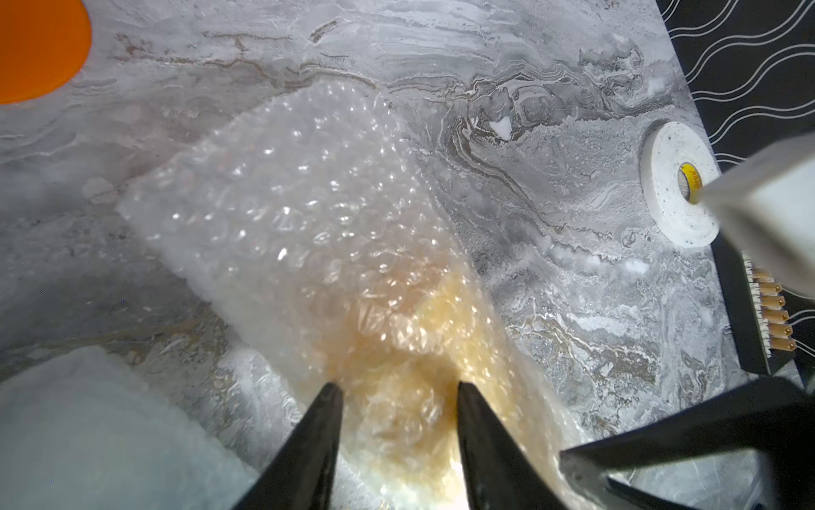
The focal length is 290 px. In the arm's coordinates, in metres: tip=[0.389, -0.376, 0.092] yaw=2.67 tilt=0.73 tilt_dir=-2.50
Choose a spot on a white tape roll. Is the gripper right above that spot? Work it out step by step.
White tape roll: pixel (675, 149)
Where the gripper would land: (401, 403)
Offset right in the picture: about 0.324 m
Offset up in the picture: about 0.172 m
Picture right, in the arm's axes = (cos(yaw), sin(yaw)) = (cos(2.67), sin(2.67)) = (-0.891, 0.454)
Picture up, in the arm's axes = (-sin(yaw), cos(yaw)) = (-0.454, -0.891)
Move = offset right * picture right + offset up * picture up = 0.324 * (-0.891, 0.454) + 0.172 * (-0.454, -0.891) = (-0.367, -0.006) m
Target = tip + move = (0.389, -0.376) + (-0.367, -0.006) = (0.022, -0.382) m
Distance to move = sqrt((-0.367)^2 + (-0.006)^2) = 0.367 m
Lined up (within 0.02 m)? 0.367 >= 0.02, so no
